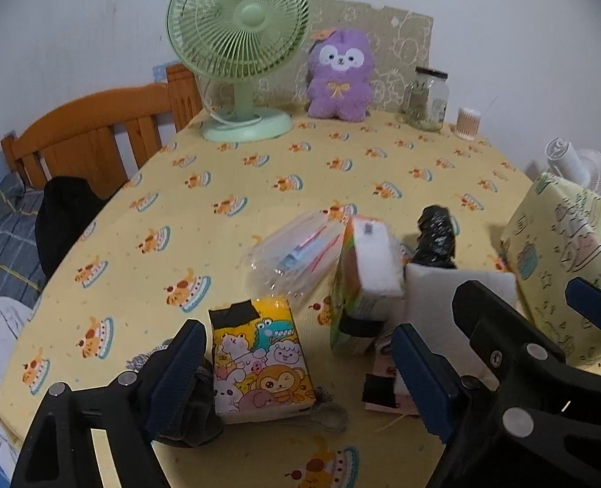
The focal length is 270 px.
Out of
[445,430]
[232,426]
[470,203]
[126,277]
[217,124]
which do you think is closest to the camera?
[445,430]

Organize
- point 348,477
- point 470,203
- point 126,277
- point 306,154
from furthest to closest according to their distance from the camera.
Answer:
point 306,154
point 470,203
point 126,277
point 348,477

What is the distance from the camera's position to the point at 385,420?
0.13 metres

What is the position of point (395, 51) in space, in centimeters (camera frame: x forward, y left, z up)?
(48.8, -21.9, 44.5)

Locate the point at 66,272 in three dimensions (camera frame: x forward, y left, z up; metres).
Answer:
(0.203, 0.241, -0.027)

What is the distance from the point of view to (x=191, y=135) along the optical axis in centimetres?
45.9

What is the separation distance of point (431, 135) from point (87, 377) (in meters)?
0.63

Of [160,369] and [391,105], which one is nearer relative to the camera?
[160,369]

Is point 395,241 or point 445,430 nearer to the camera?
point 445,430

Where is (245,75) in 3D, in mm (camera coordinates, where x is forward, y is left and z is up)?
(341, 80, 248)

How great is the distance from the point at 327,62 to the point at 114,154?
2.103 ft

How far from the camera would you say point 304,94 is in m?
0.58

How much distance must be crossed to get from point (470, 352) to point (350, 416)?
75mm

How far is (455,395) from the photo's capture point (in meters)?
0.06

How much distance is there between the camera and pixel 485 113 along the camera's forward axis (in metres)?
0.55

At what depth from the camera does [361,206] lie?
281 millimetres

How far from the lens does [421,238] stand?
0.19 metres

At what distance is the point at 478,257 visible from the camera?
0.23 m

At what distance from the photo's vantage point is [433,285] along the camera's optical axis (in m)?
0.12

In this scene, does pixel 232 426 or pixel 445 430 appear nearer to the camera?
pixel 445 430

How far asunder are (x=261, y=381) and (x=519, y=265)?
0.24m

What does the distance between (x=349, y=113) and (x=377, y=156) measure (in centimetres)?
17.5

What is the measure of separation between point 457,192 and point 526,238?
145mm
